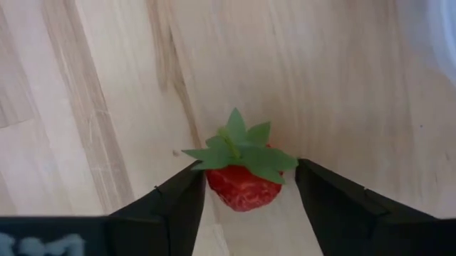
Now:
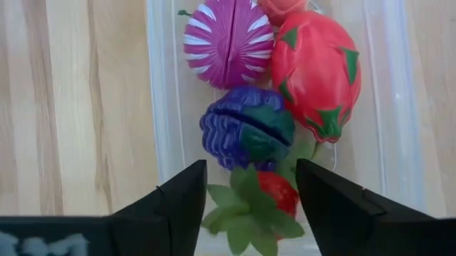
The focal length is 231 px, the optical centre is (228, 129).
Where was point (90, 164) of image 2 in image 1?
[146, 48]
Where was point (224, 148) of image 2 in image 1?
moved
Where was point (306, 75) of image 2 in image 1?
out of view
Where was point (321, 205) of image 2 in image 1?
on the gripper
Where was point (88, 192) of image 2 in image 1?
[150, 96]
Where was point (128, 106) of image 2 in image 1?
out of view
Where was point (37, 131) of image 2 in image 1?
[42, 11]
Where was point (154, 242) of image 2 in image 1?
on the gripper
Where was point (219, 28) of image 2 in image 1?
out of view
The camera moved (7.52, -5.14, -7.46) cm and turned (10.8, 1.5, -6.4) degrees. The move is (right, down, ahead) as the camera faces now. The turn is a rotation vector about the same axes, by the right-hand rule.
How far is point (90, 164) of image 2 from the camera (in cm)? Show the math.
Match in image 1: (146, 48)
Lens distortion: small
With the camera's turn undone = (146, 48) rotated by (-10.8, -1.5, 6.4) degrees = (150, 85)
Shift in y = 85 - 164 = -79 px
Pixels from centre = 85 - 129 = -44 px
Depth = (focal length · move down - pixels from centre · move ahead) / shift = (231 · (-5.14) - (-44) · (-7.46)) / (-79) = (-1187.34 - 328.24) / (-79) = -1515.58 / (-79) = 19.2 cm
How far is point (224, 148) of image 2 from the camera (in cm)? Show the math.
Match in image 1: it moved, so can't triangulate
Depth ≈ 11.1 cm
